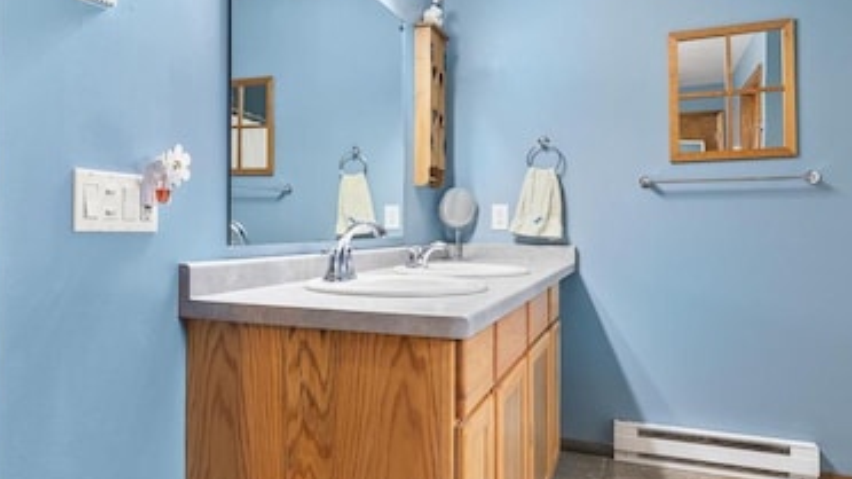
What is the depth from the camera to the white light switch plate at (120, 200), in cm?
112.4
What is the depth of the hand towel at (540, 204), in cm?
277.3
